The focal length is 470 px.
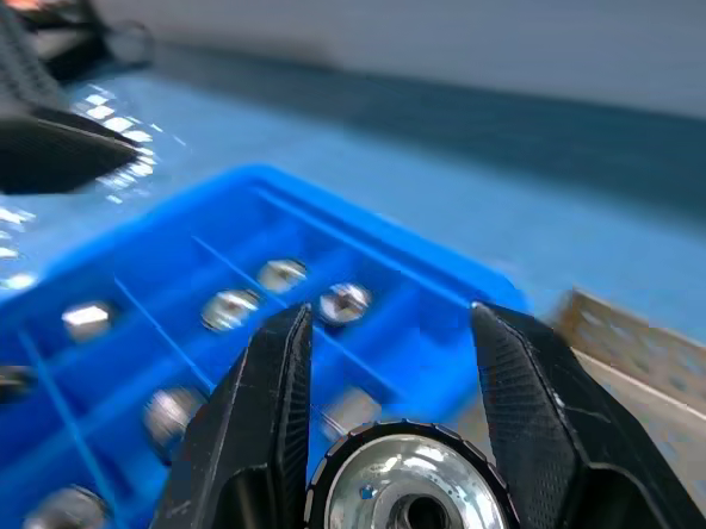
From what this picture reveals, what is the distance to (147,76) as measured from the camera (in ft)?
2.478

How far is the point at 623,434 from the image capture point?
2.45 inches

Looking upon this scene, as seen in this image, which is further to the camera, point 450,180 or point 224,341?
point 450,180

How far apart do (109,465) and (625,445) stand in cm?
21.4

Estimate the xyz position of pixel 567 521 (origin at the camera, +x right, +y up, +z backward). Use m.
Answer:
(0.028, -0.034, -0.061)

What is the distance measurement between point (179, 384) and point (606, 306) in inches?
8.38

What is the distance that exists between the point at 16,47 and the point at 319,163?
0.386 meters

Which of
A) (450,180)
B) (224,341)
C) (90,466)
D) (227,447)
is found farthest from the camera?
(450,180)

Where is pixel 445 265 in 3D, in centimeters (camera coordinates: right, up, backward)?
(4.6, -0.1, -23.6)

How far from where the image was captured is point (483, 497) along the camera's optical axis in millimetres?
74

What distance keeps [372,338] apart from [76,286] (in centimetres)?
17.4

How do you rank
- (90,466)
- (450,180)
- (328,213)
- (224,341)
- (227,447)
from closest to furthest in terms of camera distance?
(227,447) → (90,466) → (224,341) → (328,213) → (450,180)

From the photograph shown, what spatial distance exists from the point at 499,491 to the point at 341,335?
0.178 metres

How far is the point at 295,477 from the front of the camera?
67mm

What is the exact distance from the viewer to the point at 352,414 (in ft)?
0.660

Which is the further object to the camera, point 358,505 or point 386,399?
point 386,399

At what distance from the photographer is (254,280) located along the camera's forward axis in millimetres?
270

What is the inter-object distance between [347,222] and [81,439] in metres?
0.172

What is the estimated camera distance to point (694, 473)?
202 mm

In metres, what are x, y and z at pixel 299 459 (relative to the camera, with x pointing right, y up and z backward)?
(-0.008, -0.030, -0.070)

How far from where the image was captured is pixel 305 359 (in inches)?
3.40

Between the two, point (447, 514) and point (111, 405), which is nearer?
point (447, 514)

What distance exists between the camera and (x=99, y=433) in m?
0.204
